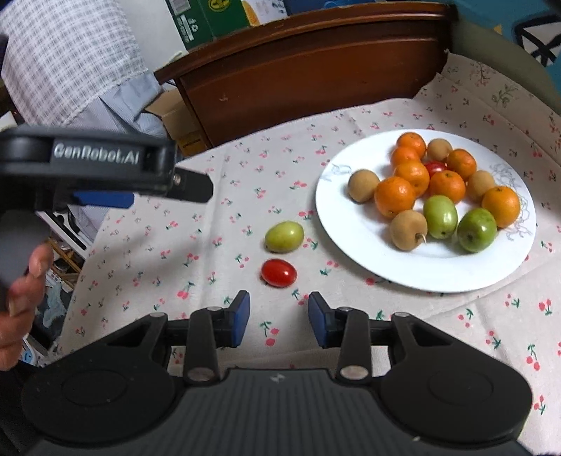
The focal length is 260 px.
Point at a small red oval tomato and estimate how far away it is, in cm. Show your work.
Position in the image: (277, 273)
Opposite edges: (261, 268), (296, 277)
Span in pixels = √((296 - 261)² + (277 - 268)²) = 36 px
Actual span ≈ 2.7 cm
Depth = focal length × actual span / span in pixels = 260 × 2.7 / 36 = 19.5 cm
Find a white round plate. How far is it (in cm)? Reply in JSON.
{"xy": [439, 266], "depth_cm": 15.0}
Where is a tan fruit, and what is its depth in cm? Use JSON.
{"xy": [482, 181], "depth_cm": 16.4}
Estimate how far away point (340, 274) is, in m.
0.18
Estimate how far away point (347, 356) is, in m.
0.07
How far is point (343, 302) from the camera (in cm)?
16.8
